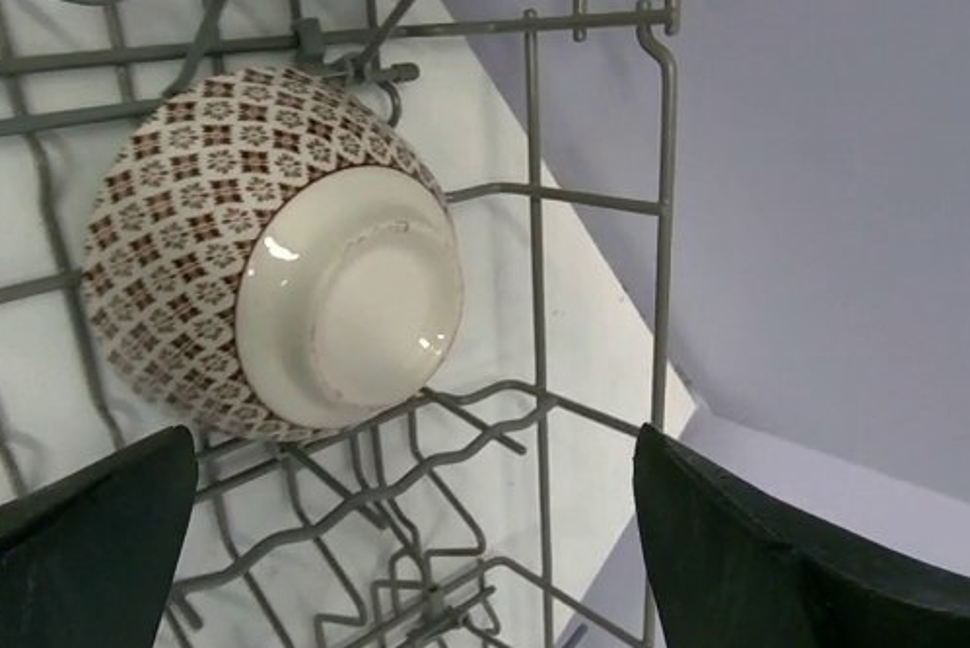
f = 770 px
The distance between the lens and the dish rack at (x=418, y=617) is 35.4 centimetres.
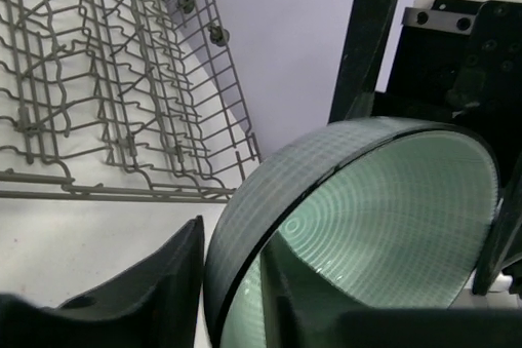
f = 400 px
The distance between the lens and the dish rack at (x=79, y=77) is 43.7 centimetres.
